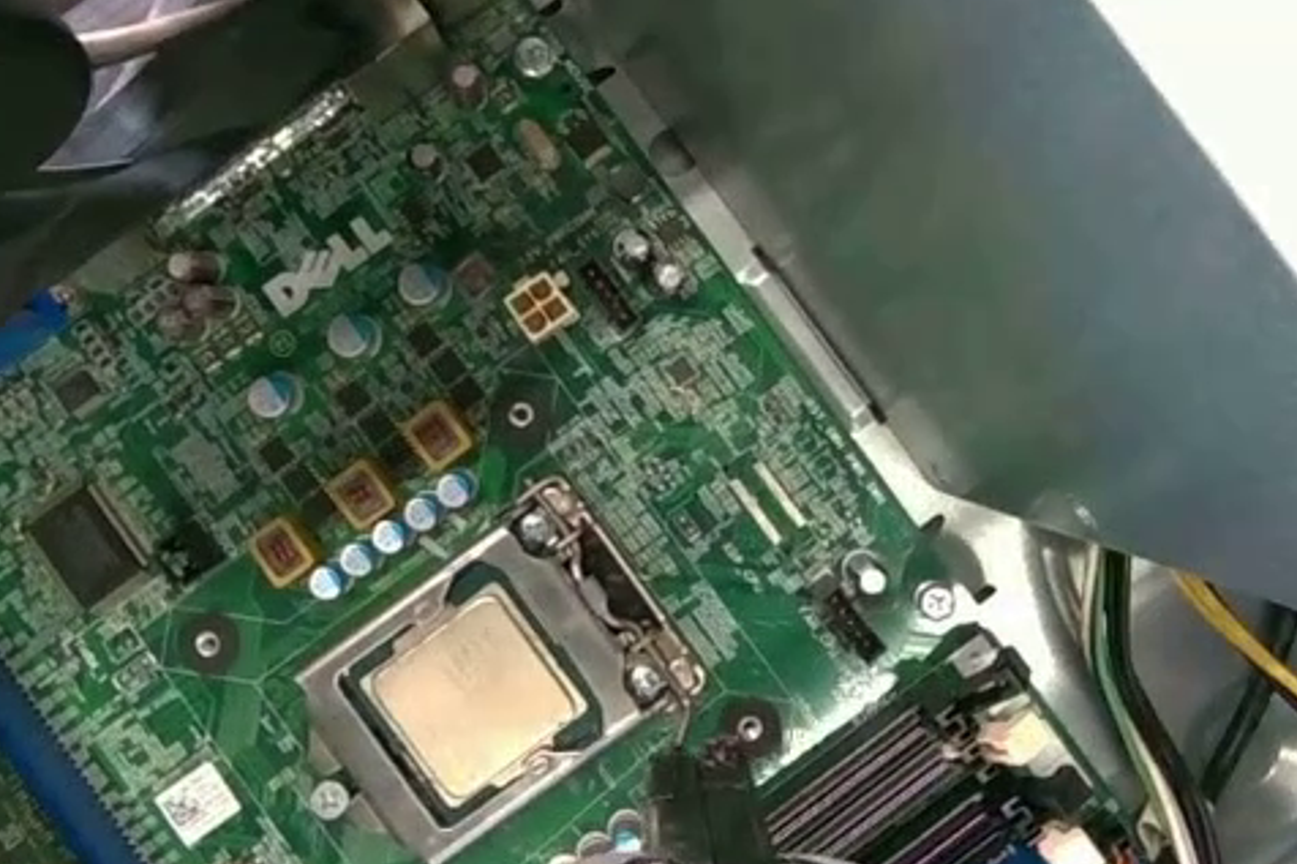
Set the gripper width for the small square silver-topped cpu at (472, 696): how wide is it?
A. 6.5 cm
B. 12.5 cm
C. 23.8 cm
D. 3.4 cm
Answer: D
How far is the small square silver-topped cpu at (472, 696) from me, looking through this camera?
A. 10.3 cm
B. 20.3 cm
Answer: B
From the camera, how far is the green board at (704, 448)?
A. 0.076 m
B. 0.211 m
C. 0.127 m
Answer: B
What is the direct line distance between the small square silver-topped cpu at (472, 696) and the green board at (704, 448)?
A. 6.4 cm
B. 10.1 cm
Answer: A
